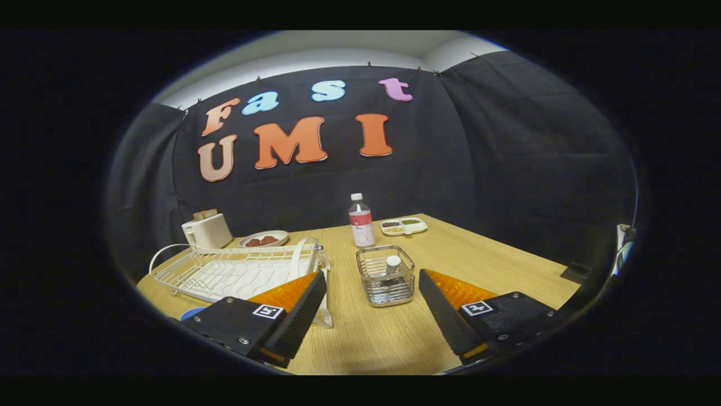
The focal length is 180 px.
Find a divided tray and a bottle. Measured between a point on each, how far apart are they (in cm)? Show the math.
Divided tray: pixel (404, 226), depth ≈ 59.9 cm
Bottle: pixel (361, 221), depth ≈ 48.6 cm
Offset across the image ≈ 14.3 cm
Depth offset = 59.9 − 48.6 = 11.3 cm
Straight-line distance = √(offset across the image² + depth offset²) = √(14.3² + 11.3²) = 18.2 cm
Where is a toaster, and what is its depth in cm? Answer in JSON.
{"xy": [207, 231], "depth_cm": 48.7}
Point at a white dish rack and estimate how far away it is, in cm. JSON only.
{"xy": [231, 270], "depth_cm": 36.4}
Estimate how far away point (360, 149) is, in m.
0.761
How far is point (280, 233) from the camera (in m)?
0.669
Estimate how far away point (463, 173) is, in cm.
85.5
